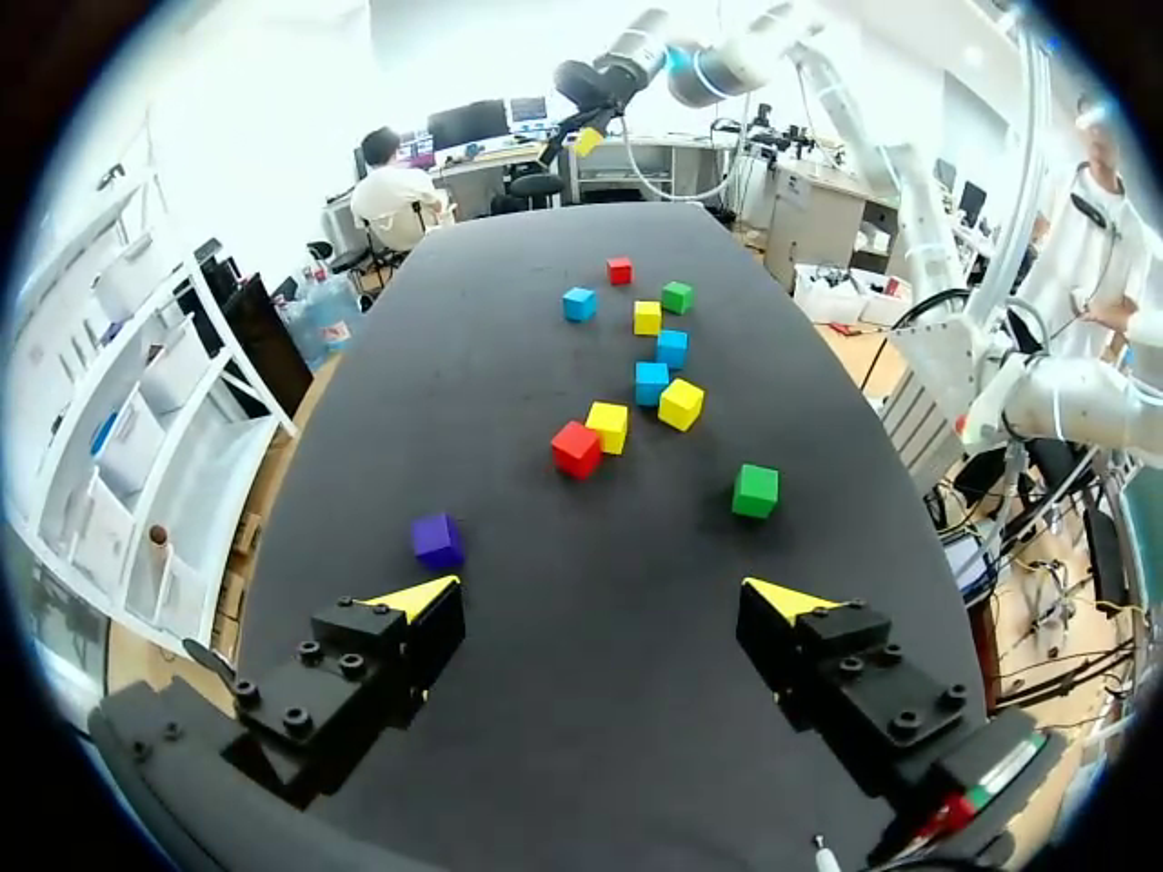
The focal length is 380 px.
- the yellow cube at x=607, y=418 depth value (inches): 12.7
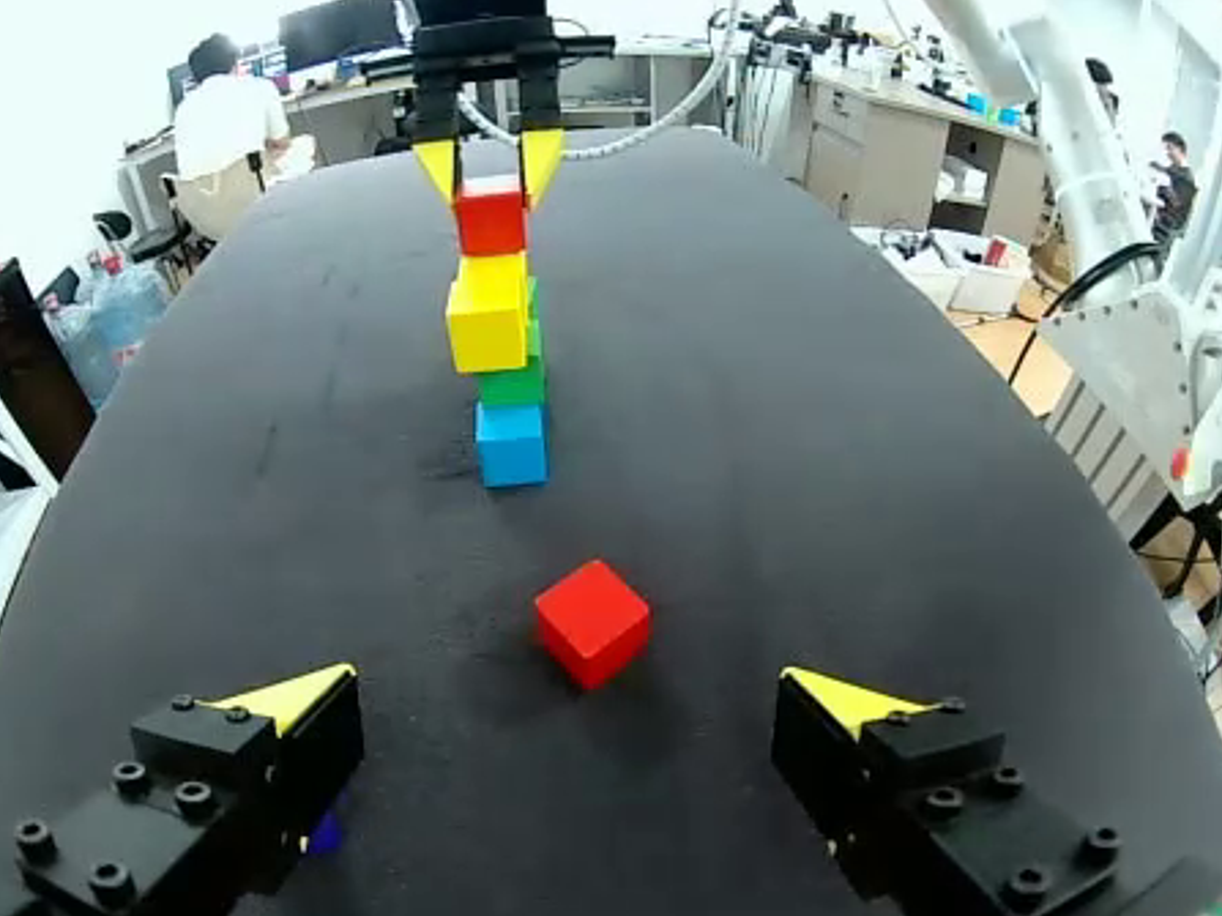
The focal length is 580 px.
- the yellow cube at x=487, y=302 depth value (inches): 9.0
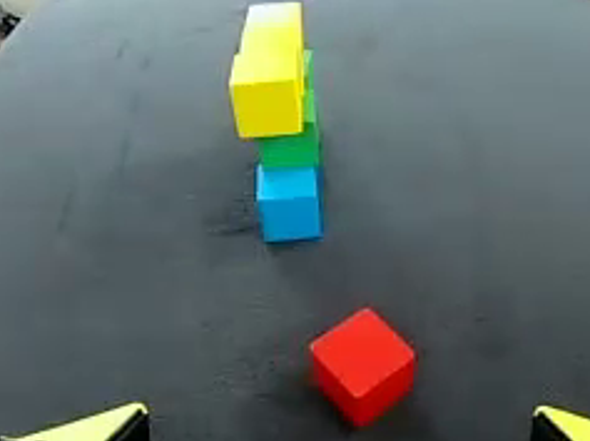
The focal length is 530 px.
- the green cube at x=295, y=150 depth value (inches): 10.4
